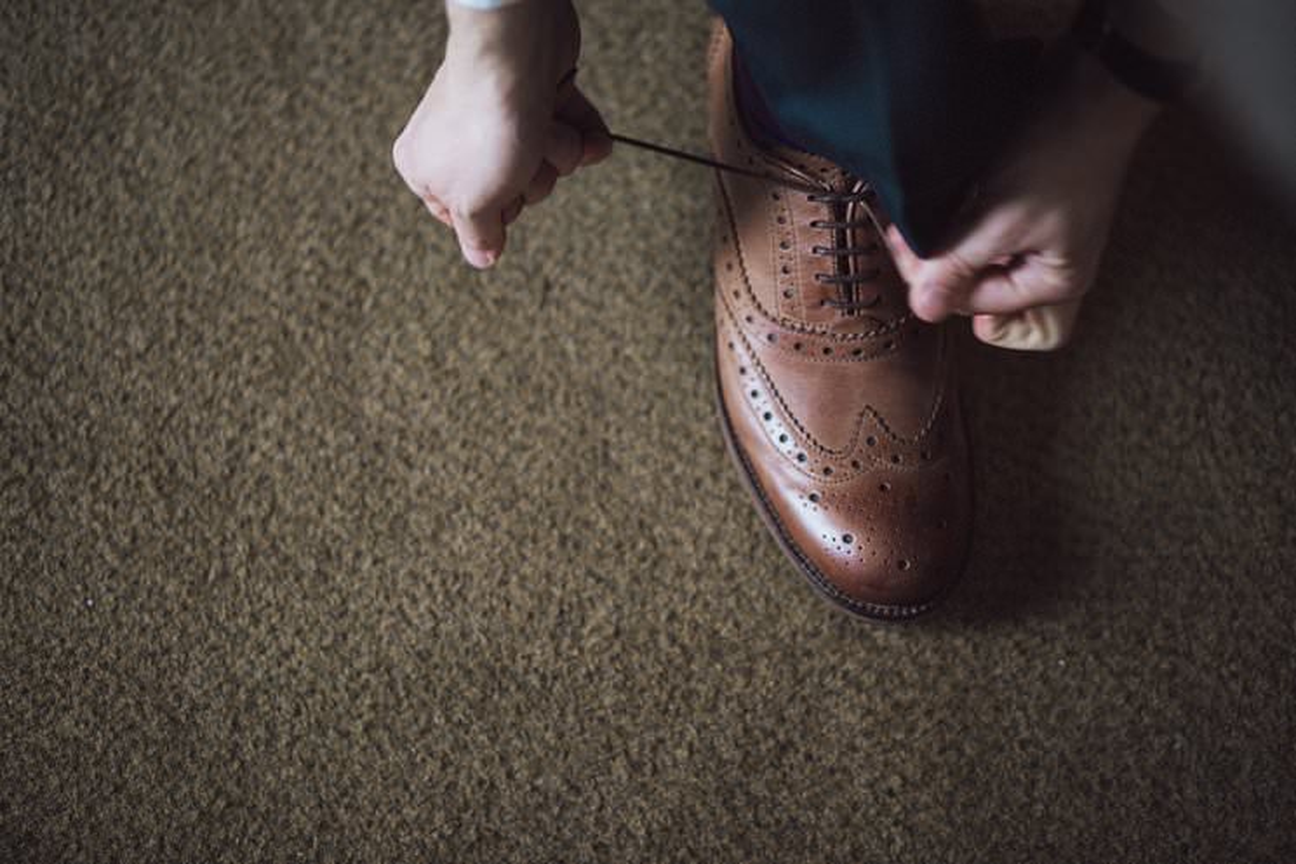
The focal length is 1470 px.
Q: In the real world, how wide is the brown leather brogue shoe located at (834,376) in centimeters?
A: Approximately 10.0cm.
